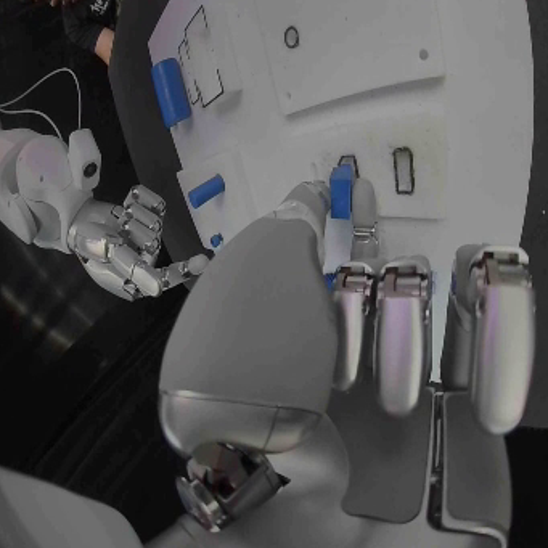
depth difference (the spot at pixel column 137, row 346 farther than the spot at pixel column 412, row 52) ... 1057mm
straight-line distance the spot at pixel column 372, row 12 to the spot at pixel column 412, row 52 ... 28mm
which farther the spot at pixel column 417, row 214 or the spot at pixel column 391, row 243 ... The spot at pixel column 391, row 243
